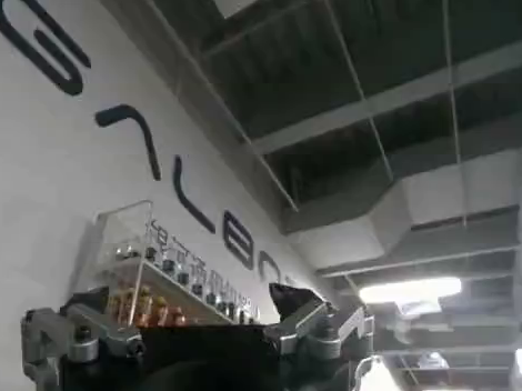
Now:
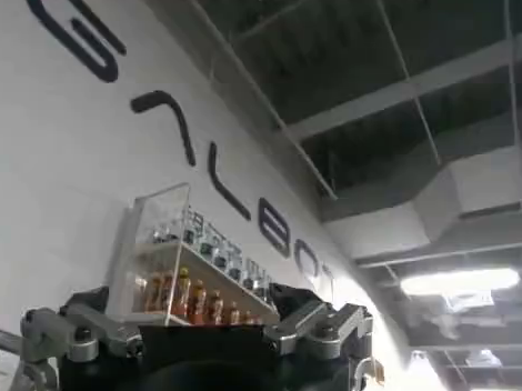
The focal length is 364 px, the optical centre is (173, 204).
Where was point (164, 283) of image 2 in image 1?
[125, 302]
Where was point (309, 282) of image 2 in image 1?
hidden
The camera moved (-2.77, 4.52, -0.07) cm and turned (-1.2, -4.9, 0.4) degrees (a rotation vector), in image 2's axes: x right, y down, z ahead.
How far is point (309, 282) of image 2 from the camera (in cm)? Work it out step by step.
In image 1: hidden, so can't triangulate
Depth ≈ 364.1 cm
